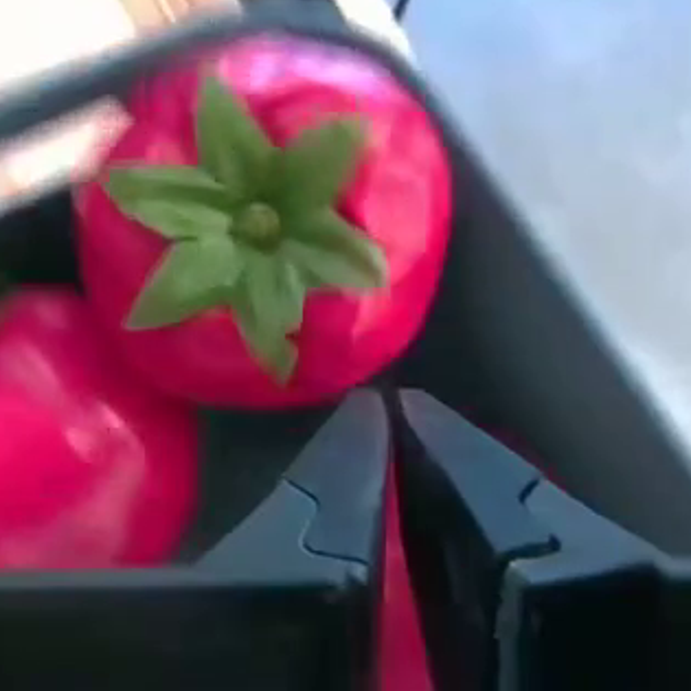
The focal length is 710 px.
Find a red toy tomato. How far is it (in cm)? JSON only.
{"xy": [264, 207], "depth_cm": 11.1}
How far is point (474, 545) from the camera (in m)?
0.07
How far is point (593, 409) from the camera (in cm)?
14.1
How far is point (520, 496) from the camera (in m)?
0.07
